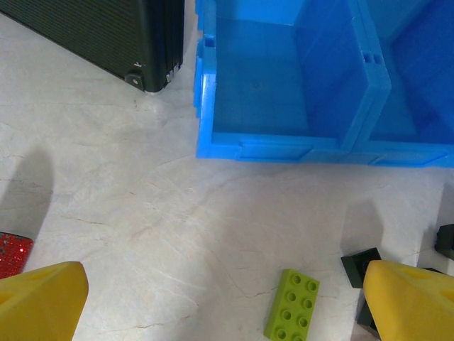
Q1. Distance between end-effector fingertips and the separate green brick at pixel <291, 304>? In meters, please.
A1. 0.189

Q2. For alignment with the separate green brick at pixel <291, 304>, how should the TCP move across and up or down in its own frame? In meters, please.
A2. 0.061 right / 0.146 down

